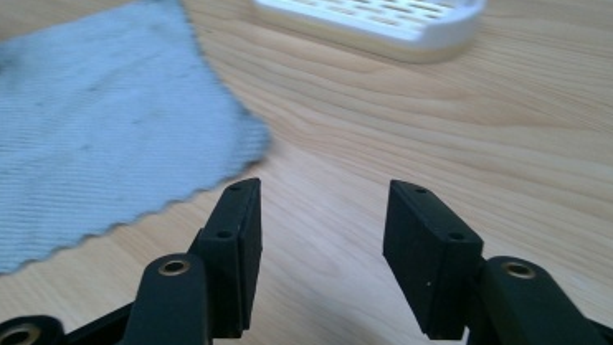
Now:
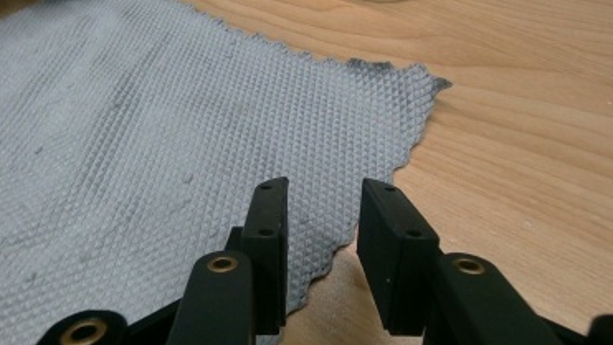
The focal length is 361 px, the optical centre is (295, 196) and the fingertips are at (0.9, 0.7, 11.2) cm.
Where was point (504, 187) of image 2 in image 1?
[551, 244]
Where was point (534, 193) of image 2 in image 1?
[582, 251]
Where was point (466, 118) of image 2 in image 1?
[509, 176]
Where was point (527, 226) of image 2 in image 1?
[577, 284]
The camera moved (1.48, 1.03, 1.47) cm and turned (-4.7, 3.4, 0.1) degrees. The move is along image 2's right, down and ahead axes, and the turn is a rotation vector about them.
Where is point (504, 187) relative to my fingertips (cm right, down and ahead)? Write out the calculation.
Match in image 1: (551, 244)
Lens distortion: small
Corrected for the turn = (551, 244) rotated by (4.7, -3.4, -0.1) degrees = (518, 212)
Disparity in y = 212 - 187 = 25 px
Pixels from centre = 212 - 196 = 16 px
Depth = (focal length · move down - pixels from centre · move ahead) / disparity = (361 · 1.03 - 16 · 1.47) / 25 = (371.83 - 23.52) / 25 = 348.31 / 25 = 13.9 cm
Right of the camera ≈ 8.2 cm
Down from the camera ≈ -0.3 cm
Offset = (right, down, depth) - fingertips = (8.2, -0.3, 13.9) - (0.9, 0.7, 11.2) = (7.3, -1.0, 2.7) cm
Between the fingers? no
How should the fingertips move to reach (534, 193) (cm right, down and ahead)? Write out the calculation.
Match in image 1: (582, 251)
Lens distortion: small
Corrected for the turn = (582, 251) rotated by (4.7, -3.4, -0.1) degrees = (546, 219)
Disparity in y = 219 - 193 = 26 px
Pixels from centre = 219 - 196 = 23 px
Depth = (focal length · move down - pixels from centre · move ahead) / disparity = (361 · 1.03 - 23 · 1.47) / 26 = (371.83 - 33.81) / 26 = 338.02 / 26 = 13.0 cm
Right of the camera = (x - centre x) · depth / focal length = (534 - 295) · 13.0 / 361 = 8.6 cm
Down from the camera = (y - centre y) · depth / focal length = (193 - 196) · 13.0 / 361 = -0.1 cm
Offset = (right, down, depth) - fingertips = (8.6, -0.1, 13.0) - (0.9, 0.7, 11.2) = (7.7, -0.8, 1.8) cm
Between the fingers? no
